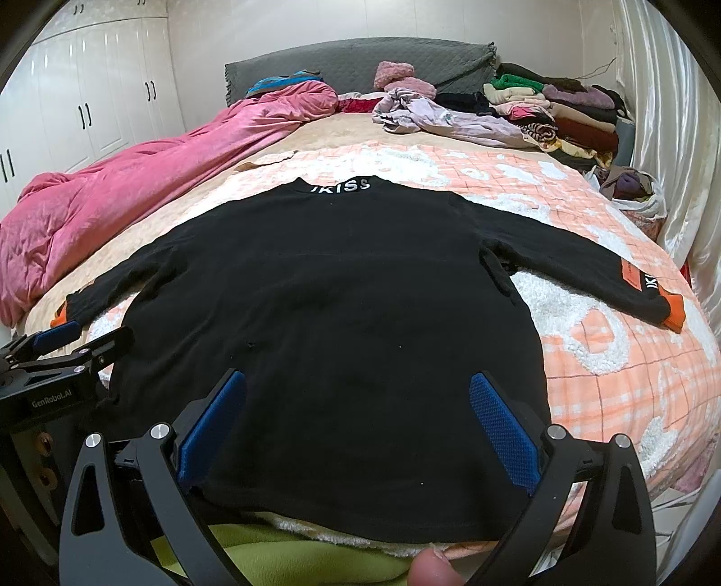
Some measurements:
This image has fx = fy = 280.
Q1. is pixel <271, 346> more distant from the lens than pixel <351, 533>
Answer yes or no.
A1. Yes.

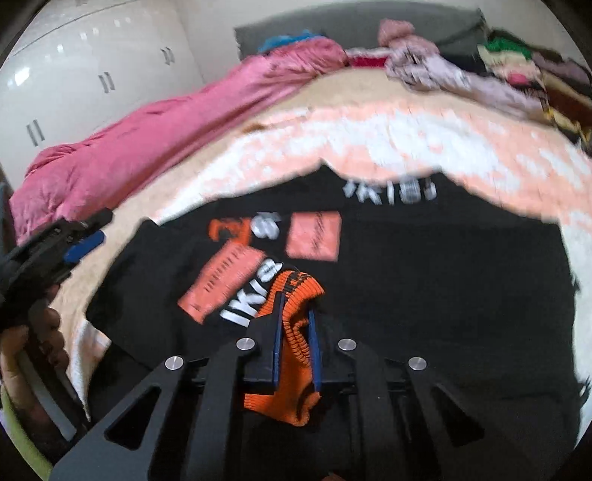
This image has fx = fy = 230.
Q2. is pixel <323, 45> more distant from the lens than pixel <439, 93>
Answer yes or no.
A2. Yes.

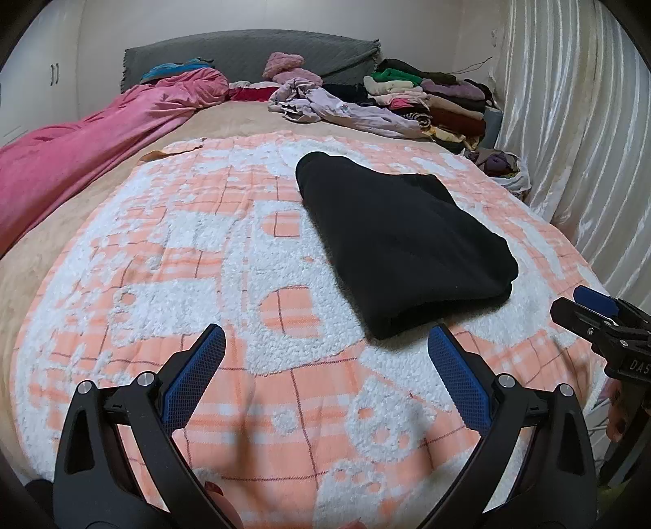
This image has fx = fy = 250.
Q3. is pixel <469, 100> more distant from the lens than pixel <260, 360>
Answer yes or no.
A3. Yes.

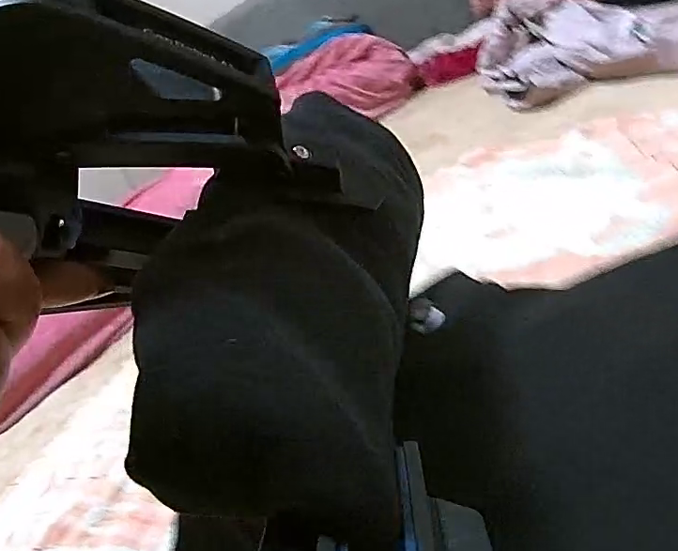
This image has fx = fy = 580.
Q4. is pixel <496, 204> more distant from the lens than pixel <625, 279>
Answer yes or no.
A4. Yes.

